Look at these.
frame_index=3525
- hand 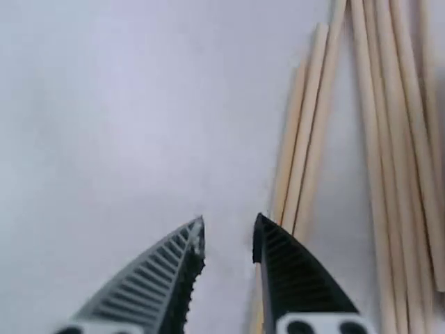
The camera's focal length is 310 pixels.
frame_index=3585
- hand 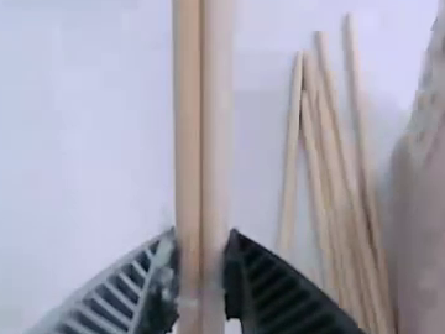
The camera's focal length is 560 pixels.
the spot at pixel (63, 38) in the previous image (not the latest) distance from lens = 19.9 centimeters
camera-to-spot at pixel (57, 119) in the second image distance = 32.8 centimeters
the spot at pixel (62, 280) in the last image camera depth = 30.0 centimeters
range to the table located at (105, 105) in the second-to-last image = 18.8 centimeters
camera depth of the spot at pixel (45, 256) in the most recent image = 30.7 centimeters
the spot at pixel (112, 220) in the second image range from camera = 30.4 centimeters
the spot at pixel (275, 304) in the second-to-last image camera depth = 8.5 centimeters
